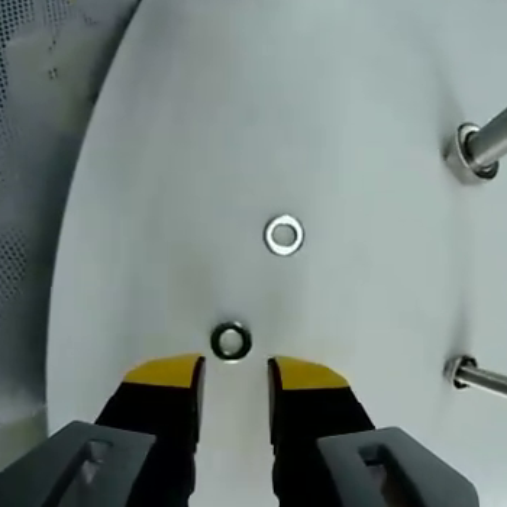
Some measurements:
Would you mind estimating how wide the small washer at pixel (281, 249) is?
It measures about 1.8 centimetres.
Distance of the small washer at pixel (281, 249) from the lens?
Depth: 13.9 centimetres.
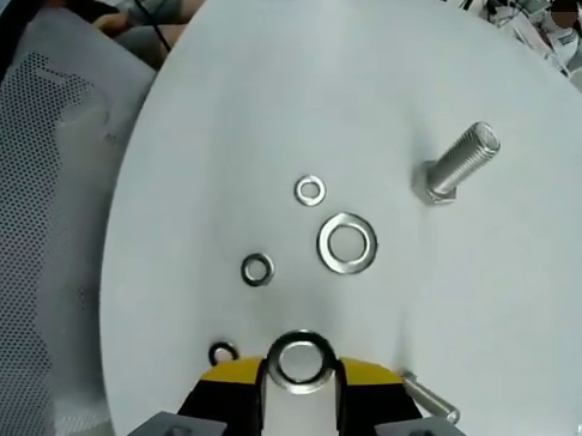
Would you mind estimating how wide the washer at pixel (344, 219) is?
It measures about 3.5 centimetres.
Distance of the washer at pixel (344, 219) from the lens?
Depth: 14.6 centimetres.
